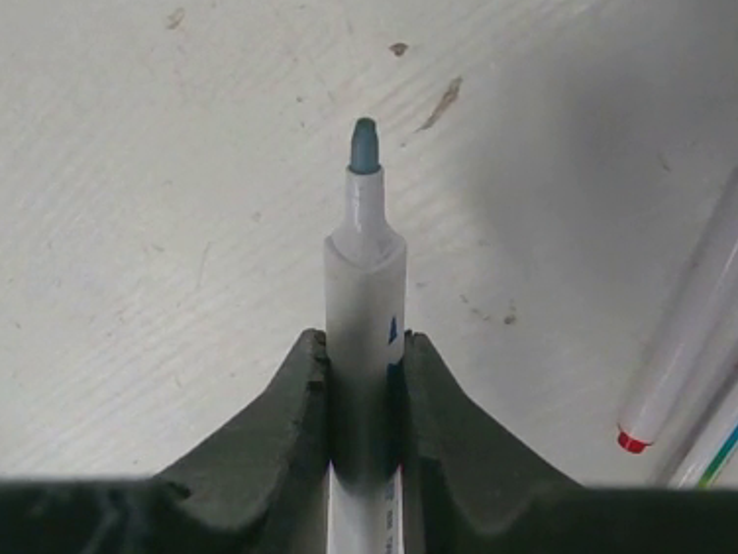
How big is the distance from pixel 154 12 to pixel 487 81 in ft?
0.29

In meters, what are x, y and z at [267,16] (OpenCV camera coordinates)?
(-0.025, -0.064, 0.186)

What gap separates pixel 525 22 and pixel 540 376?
3.47 inches

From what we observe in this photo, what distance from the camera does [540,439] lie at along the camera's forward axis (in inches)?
8.09

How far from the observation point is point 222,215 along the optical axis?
21.2 centimetres

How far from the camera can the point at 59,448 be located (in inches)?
10.76

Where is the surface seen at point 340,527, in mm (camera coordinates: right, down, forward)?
(-5, 48, 148)

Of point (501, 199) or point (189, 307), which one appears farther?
point (189, 307)

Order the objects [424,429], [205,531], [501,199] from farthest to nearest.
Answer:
[501,199], [424,429], [205,531]

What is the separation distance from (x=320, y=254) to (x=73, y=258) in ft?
0.28

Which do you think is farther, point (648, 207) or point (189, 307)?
point (189, 307)

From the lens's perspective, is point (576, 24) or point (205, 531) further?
point (576, 24)

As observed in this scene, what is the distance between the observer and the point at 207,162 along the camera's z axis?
0.681 feet

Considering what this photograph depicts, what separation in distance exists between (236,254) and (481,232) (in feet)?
0.23

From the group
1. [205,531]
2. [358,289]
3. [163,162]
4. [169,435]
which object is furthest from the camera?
[169,435]

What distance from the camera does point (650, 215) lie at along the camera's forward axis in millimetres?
173

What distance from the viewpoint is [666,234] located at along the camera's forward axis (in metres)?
0.17

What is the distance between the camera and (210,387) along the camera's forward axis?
23.8 centimetres

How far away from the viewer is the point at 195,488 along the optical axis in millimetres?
76

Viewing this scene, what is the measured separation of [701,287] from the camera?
6.73 inches

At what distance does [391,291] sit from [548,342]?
82mm

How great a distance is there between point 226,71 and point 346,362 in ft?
0.33

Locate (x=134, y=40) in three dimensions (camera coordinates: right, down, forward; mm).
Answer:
(-62, -63, 201)
